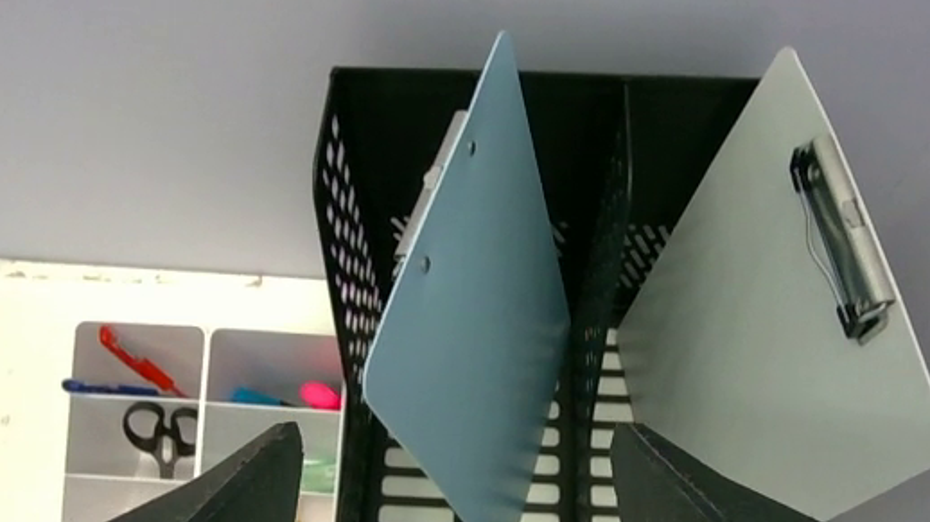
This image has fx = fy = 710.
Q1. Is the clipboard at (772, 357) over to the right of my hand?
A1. yep

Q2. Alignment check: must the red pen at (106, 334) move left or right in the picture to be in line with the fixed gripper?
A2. right

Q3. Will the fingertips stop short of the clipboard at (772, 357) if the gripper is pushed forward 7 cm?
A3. yep

